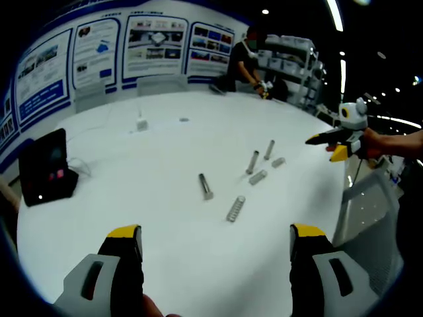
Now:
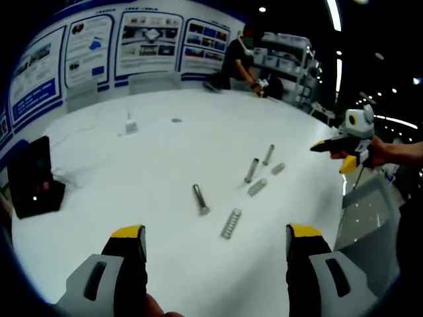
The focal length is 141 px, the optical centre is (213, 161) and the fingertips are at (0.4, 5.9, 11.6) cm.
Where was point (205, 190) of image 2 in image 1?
[210, 178]
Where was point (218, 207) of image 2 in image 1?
[222, 193]
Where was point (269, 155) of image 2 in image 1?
[270, 150]
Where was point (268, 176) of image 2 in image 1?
[268, 168]
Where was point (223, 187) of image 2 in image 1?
[227, 177]
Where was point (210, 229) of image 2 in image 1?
[214, 213]
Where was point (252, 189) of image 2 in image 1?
[253, 179]
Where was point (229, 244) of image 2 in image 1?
[232, 227]
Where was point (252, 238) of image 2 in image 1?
[254, 223]
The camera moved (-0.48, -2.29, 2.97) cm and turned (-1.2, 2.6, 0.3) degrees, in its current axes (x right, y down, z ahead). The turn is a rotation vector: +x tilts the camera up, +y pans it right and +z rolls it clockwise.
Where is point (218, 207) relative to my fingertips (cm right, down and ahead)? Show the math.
Match in image 1: (222, 193)
Lens distortion: small
Without the rotation = (222, 193) rotated by (1.2, -2.6, -0.3) degrees = (216, 190)
Disparity in y = 190 - 207 = -17 px
Pixels from centre = 190 - 161 = 29 px
Depth = (focal length · move down - pixels from centre · move ahead) / disparity = (141 · (-2.29) - 29 · 2.97) / (-17) = (-322.89 - 86.13) / (-17) = -409.02 / (-17) = 24.1 cm
Right of the camera ≈ 0.8 cm
Down from the camera ≈ 8.1 cm
Offset = (right, down, depth) - fingertips = (0.8, 8.1, 24.1) - (0.4, 5.9, 11.6) = (0.4, 2.2, 12.5) cm
Between the fingers? no
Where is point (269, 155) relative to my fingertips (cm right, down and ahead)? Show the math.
Match in image 1: (270, 150)
Lens distortion: small
Without the rotation = (270, 150) rotated by (1.2, -2.6, -0.3) degrees = (263, 147)
Disparity in y = 147 - 155 = -8 px, too small to triangulate
Depth ≈ 33.5 cm
Right of the camera ≈ 14.0 cm
Down from the camera ≈ -1.6 cm
Offset = (right, down, depth) - fingertips = (14.0, -1.6, 33.5) - (0.4, 5.9, 11.6) = (13.6, -7.5, 21.9) cm
Between the fingers? no
